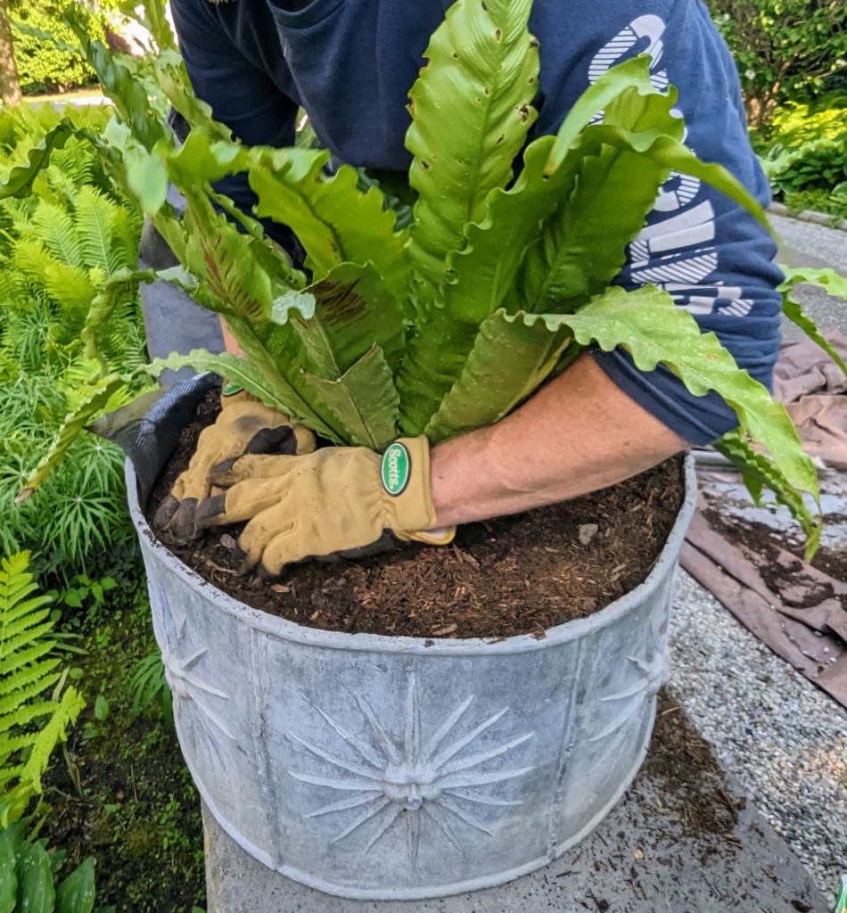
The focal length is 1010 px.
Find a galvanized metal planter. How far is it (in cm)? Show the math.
Pixel: (406, 731)
Edges: (177, 727), (647, 740)
Size in pixels = sqrt((647 - 177)^2 + (740 - 727)^2) = 470 px
Real size: about 41.2 cm
Depth = focal length * real size / size in pixels = 1010 * 41.2 / 470 = 88.5 cm
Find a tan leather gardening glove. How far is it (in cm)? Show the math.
Pixel: (324, 503)
Edges: (196, 518), (428, 490)
Size in pixels = sqrt((428 - 196)^2 + (518 - 490)^2) = 234 px
Real size: about 20.2 cm
Depth = focal length * real size / size in pixels = 1010 * 20.2 / 234 = 87.2 cm
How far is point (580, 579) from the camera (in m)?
0.872
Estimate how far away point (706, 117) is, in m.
0.690
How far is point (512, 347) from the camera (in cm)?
76.0
